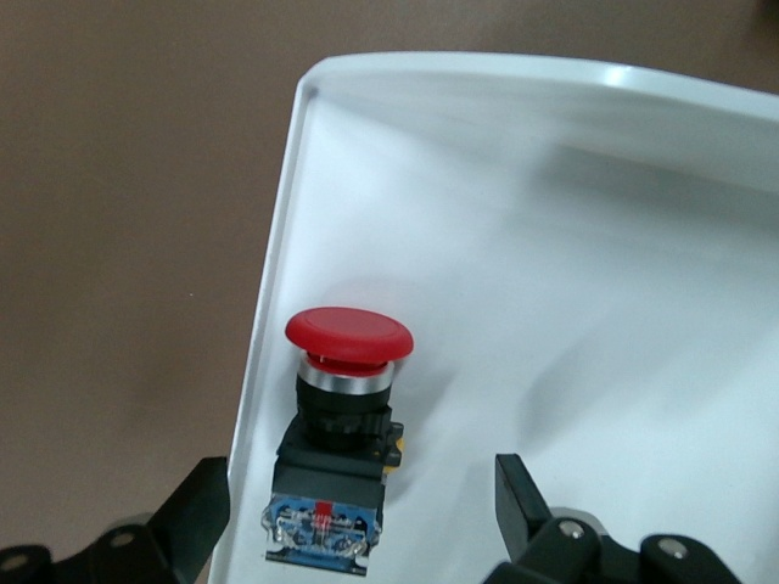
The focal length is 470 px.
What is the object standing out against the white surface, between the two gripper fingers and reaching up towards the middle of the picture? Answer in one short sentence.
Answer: It is a push-button switch with a mushroom-shaped top.
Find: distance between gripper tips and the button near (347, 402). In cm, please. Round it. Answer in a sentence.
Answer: The gap from the gripper tips to the button near (347, 402) is around 4 centimeters.
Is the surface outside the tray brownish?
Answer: Yes, it is brownish.
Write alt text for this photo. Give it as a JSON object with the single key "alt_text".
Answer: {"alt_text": "A red mushroom-head push button with a black body lies in a white tray on a brown surface, with black gripper fingers at the bottom edge."}
